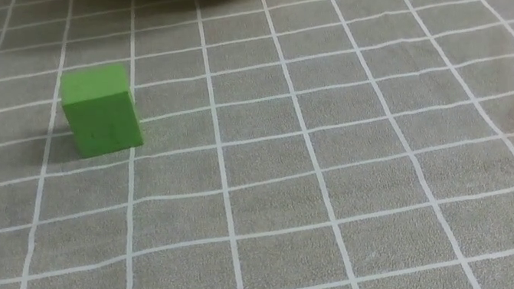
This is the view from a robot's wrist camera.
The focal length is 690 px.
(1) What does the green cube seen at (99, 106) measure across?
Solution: 36 mm
